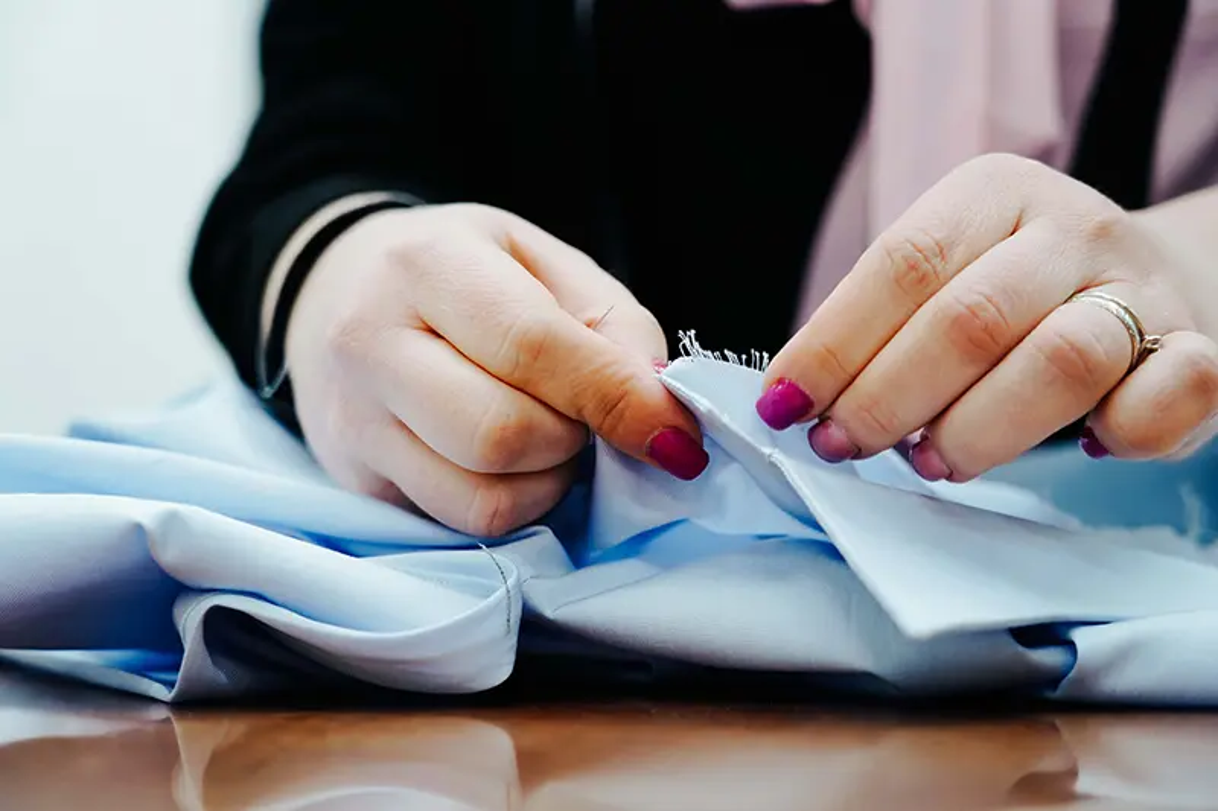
I'm curious how long the gold ring located at column 1127, row 321 is. Roughly is fine.
2 centimetres
